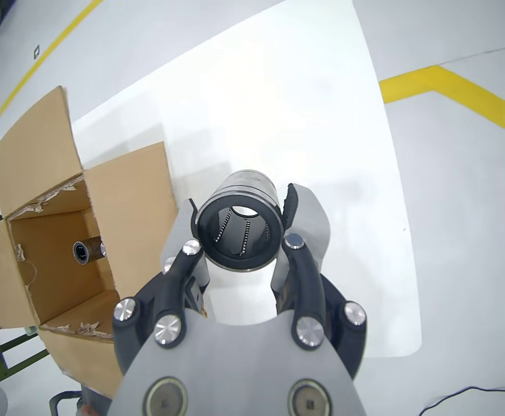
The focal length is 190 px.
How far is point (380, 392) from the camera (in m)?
0.418
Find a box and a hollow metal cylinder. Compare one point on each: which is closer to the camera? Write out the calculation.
Box: pixel (60, 295), depth ≈ 38.2 cm
Hollow metal cylinder: pixel (239, 223), depth ≈ 13.6 cm
Comparison: 13.6 < 38.2
Answer: hollow metal cylinder
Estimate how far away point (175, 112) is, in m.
0.361
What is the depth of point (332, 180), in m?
0.282
